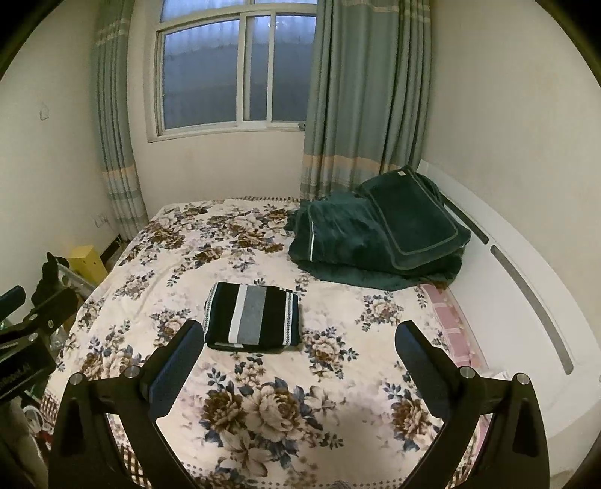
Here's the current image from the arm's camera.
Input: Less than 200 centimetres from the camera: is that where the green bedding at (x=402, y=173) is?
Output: Yep.
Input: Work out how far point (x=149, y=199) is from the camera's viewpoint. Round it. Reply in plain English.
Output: The distance between the lens and point (x=149, y=199) is 176 centimetres.
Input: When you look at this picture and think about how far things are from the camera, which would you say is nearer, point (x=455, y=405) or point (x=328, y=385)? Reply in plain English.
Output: Depth-wise, of point (x=455, y=405) and point (x=328, y=385), the nearer is point (x=455, y=405).
